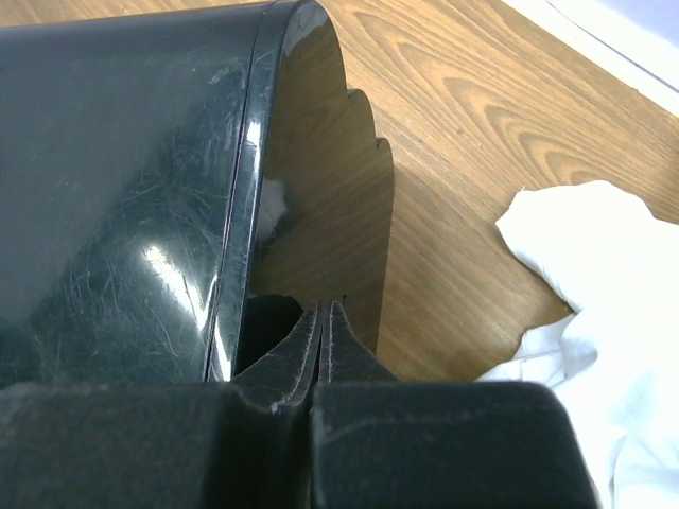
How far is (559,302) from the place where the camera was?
0.25 meters

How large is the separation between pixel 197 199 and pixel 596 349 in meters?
0.18

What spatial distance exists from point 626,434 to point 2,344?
245mm

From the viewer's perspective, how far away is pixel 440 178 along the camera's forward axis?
28.3cm

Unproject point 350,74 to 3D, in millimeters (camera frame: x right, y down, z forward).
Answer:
(6, -136, 310)

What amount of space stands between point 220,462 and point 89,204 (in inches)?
4.06

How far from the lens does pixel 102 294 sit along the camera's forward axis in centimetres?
10.8

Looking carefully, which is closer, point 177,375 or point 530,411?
point 530,411

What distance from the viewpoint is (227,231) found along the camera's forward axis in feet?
0.35

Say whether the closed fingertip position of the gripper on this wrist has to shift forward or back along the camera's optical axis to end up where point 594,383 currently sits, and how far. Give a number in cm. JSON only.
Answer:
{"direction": "forward", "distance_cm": 3.7}

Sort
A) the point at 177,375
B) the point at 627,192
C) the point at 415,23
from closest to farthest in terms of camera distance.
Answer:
the point at 177,375 → the point at 627,192 → the point at 415,23

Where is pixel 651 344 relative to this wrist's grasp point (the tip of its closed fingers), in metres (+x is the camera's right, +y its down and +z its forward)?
(0.137, 0.017, 0.026)

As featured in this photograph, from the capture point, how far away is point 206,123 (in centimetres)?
11.1

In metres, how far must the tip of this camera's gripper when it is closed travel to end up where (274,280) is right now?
0.03

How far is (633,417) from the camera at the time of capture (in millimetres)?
180

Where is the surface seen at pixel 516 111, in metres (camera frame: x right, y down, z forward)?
(0.115, -0.096, 0.274)

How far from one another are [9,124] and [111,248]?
0.193 ft

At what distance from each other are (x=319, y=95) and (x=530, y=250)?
157 millimetres

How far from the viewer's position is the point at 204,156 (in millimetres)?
110

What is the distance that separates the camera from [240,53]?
114 mm

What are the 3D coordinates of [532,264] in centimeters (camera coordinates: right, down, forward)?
(10.8, 0.4, 23.6)

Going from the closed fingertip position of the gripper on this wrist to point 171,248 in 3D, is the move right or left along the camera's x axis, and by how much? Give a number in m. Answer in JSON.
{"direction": "left", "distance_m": 0.038}

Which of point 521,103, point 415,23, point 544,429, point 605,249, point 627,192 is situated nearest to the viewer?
point 544,429

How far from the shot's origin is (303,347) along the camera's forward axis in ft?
0.33

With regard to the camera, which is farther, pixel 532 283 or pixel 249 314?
pixel 532 283

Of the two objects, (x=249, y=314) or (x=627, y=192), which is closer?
(x=249, y=314)

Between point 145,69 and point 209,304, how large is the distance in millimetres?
71
